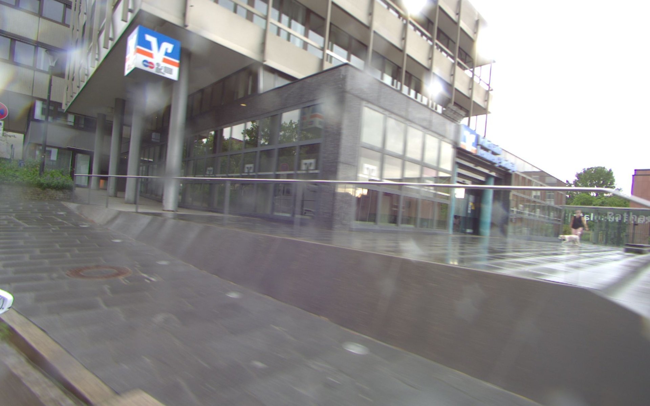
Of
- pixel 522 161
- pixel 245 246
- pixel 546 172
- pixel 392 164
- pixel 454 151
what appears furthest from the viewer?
pixel 546 172

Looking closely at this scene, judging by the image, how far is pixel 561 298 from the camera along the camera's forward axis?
10.0 ft

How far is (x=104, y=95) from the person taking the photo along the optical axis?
16.8 m

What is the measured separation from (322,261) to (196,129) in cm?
1199

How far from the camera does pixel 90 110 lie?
66.3 ft

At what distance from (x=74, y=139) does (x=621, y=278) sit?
3053 cm

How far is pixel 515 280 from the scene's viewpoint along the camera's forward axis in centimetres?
333

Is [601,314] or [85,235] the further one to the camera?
[85,235]

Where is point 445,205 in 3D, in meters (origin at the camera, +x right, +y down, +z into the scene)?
(4.25, -0.21, 11.97)

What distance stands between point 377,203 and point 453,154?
4.51 metres

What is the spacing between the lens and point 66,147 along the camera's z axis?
2411 centimetres

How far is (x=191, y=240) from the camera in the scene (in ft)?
20.9

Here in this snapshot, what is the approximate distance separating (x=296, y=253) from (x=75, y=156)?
88.5 feet

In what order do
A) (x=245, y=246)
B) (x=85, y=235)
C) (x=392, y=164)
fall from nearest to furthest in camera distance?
(x=245, y=246)
(x=85, y=235)
(x=392, y=164)

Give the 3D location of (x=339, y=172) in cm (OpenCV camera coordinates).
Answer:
(31, -91, 791)

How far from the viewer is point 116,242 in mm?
6946

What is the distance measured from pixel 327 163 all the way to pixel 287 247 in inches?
141

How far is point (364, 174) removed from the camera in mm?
8558

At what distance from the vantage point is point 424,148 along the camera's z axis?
1040 centimetres

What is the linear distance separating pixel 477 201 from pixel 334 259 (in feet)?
45.5

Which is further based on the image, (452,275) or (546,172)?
(546,172)

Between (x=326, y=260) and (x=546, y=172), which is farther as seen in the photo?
(x=546, y=172)

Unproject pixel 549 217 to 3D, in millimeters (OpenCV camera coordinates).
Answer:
(13913, 331, 20794)
